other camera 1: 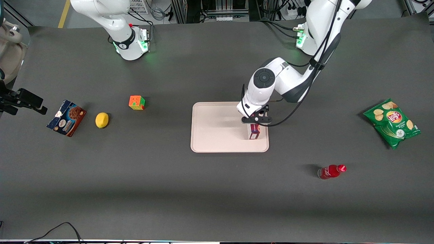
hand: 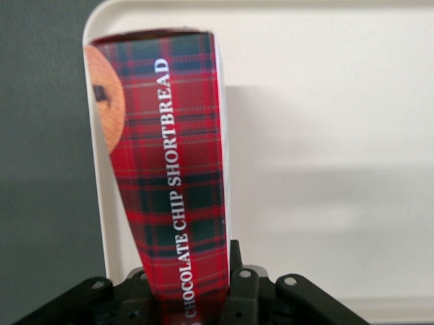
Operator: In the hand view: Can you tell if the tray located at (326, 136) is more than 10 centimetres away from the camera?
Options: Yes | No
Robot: Yes
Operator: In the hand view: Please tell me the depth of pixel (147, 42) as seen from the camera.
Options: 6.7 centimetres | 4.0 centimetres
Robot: 6.7 centimetres
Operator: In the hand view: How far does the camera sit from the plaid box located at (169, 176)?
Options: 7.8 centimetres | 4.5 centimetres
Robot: 7.8 centimetres
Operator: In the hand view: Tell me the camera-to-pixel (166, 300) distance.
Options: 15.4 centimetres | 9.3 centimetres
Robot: 9.3 centimetres
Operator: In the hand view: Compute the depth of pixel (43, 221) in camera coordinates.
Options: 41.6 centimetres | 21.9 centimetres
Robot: 21.9 centimetres
